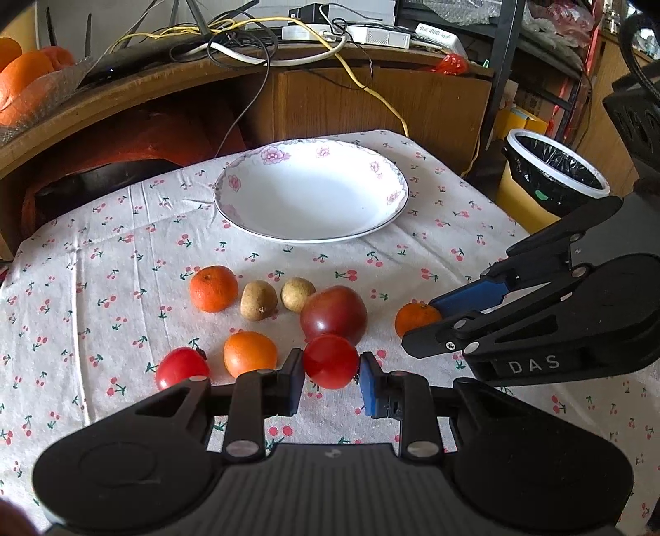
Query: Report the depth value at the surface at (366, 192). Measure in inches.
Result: 12.1
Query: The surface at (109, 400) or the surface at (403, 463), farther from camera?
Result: surface at (109, 400)
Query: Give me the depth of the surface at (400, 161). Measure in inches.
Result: 14.8
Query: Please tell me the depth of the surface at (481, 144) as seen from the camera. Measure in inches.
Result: 23.7
